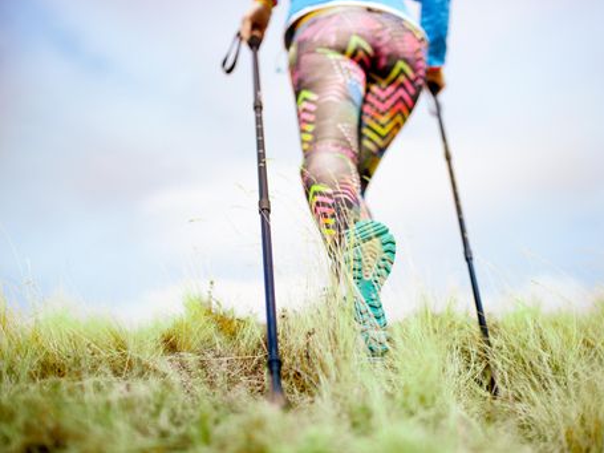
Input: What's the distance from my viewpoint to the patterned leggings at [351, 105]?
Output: Around 1.595m.
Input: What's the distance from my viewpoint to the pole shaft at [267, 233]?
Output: Around 1.480m.
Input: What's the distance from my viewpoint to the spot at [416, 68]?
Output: Around 1.731m.
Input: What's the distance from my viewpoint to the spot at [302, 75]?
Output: Around 1.634m.
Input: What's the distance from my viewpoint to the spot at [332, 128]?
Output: Around 1.563m.
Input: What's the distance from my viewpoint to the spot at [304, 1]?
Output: Around 1.688m.
